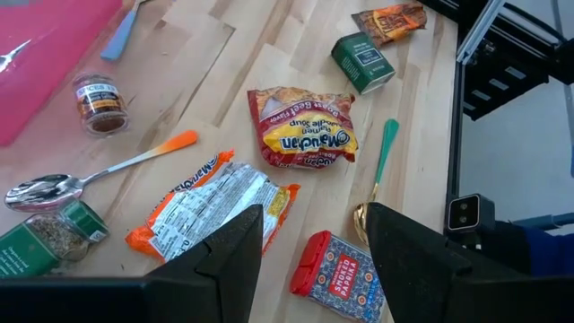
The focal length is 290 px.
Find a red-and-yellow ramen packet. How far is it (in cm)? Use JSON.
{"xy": [301, 127], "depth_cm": 32.7}
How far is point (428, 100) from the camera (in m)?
0.467
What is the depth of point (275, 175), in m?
0.342
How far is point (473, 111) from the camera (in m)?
0.733
